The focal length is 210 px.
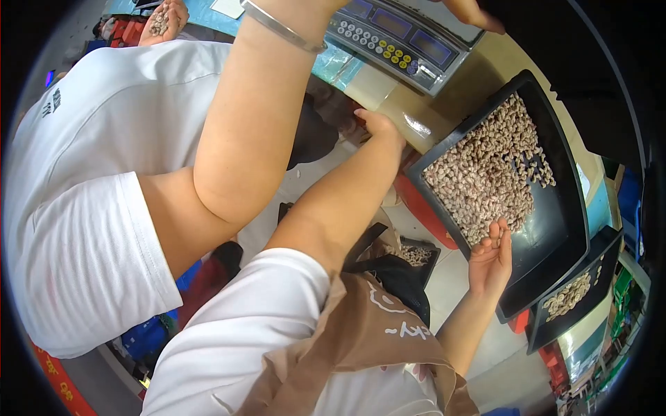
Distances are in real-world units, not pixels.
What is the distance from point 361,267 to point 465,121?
1.004 feet

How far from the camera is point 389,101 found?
1.130 ft

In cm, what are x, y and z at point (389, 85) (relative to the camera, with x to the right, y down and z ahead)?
(10.6, -24.0, 33.1)

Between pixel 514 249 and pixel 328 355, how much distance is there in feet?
1.559

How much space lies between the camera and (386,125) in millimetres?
325

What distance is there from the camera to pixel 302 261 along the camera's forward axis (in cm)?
18.5

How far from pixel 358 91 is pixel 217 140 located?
32.4 centimetres

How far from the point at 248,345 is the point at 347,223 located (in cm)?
16.5

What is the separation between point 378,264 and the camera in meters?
0.381

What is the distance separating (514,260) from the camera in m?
0.360

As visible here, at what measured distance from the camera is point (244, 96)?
0.093m

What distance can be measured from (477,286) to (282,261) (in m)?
0.292

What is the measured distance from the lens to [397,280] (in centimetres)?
36.8

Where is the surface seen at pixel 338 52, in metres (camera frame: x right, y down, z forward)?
(0.013, -0.316, 0.326)

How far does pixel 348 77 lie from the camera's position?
34.6cm

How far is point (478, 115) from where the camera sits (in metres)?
0.238

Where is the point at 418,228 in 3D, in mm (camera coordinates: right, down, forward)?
(482, 71, 1117)
